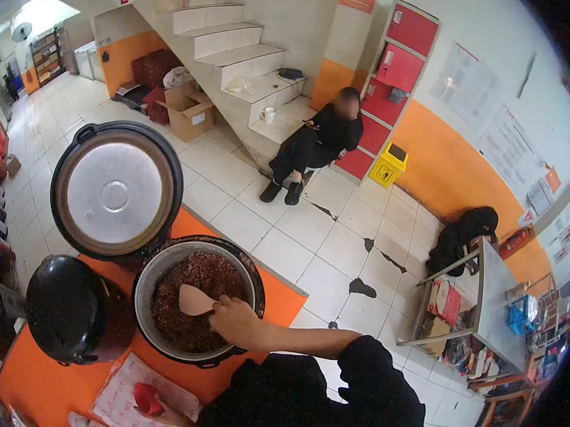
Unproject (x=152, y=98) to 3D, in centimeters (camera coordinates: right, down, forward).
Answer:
(-142.7, -128.6, 184.1)

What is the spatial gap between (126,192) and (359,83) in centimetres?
184.4

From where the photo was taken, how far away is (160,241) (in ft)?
1.30

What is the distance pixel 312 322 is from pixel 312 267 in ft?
1.34

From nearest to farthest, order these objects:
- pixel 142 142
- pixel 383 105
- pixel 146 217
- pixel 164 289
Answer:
pixel 142 142 < pixel 146 217 < pixel 164 289 < pixel 383 105

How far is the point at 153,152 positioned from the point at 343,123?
4.649 ft

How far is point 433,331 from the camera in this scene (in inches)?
48.12

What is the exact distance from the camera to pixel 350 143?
1595mm

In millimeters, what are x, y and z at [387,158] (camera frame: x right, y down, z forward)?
(1013, -526, 1926)

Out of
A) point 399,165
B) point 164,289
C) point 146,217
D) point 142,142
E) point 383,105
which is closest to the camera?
point 142,142

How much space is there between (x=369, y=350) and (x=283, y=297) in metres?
0.30

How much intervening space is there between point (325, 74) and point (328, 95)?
0.18m

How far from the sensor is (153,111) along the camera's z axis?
1.89 meters

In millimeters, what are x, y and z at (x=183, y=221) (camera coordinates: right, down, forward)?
(-334, 27, 668)

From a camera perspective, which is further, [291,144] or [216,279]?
[291,144]

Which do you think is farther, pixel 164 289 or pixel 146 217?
pixel 164 289

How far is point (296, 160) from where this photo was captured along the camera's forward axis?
161.9 centimetres

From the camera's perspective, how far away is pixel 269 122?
1.69m

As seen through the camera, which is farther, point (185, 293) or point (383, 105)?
point (383, 105)

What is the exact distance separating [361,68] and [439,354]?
2452 millimetres

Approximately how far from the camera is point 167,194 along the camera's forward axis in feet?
1.25

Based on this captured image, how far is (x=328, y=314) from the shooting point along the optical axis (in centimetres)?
140.6

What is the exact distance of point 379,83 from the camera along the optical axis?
4.176 feet
